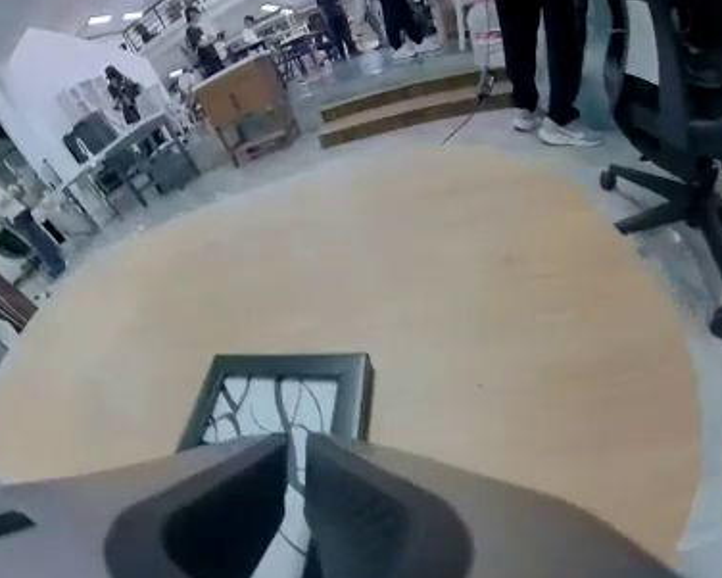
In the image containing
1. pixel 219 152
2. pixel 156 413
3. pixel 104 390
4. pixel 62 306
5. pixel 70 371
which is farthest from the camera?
pixel 219 152

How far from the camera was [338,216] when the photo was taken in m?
0.306

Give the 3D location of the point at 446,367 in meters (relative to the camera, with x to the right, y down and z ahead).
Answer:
(0.051, 0.046, 0.170)

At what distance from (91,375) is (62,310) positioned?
12.67 inches

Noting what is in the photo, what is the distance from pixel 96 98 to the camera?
3.243 meters

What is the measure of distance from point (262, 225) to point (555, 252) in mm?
304

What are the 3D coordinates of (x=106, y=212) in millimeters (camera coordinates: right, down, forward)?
(-3384, -1092, 2920)

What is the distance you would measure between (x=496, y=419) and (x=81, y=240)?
4915 mm

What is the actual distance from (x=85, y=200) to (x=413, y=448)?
4.648 metres

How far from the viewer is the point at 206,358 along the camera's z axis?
0.218 meters

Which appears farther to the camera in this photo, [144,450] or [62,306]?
[62,306]

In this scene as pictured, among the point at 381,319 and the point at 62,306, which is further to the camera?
the point at 62,306

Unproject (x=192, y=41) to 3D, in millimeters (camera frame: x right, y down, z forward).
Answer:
(-2027, -3344, 2720)

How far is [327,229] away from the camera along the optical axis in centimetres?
29.4

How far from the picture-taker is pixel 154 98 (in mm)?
2742

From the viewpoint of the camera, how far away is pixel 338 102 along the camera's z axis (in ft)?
6.589

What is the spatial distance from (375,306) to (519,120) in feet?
5.464

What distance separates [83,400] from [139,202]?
12.373 feet

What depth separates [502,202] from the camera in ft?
0.837

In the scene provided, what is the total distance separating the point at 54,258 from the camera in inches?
93.92

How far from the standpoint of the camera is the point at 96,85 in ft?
10.552

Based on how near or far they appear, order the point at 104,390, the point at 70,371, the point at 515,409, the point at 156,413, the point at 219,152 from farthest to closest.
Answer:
the point at 219,152 → the point at 70,371 → the point at 104,390 → the point at 156,413 → the point at 515,409
